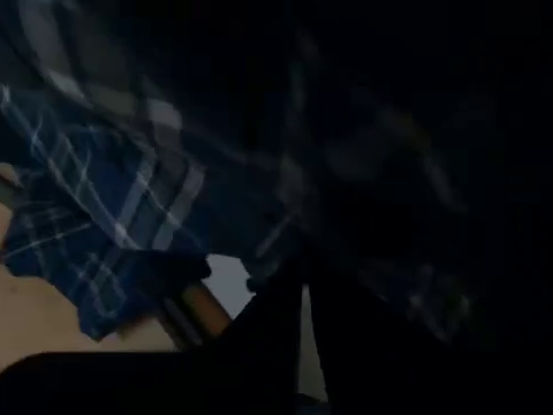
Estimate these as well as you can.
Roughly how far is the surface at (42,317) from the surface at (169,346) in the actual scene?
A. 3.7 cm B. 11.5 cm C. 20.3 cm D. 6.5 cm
B. 11.5 cm

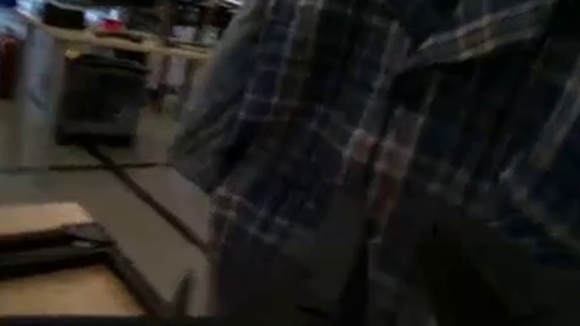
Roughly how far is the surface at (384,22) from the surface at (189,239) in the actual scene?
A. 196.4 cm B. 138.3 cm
A. 196.4 cm

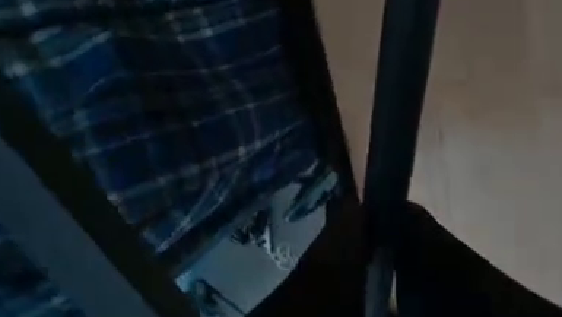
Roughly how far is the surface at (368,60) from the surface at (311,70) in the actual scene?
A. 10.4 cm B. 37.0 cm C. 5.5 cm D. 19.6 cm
C. 5.5 cm

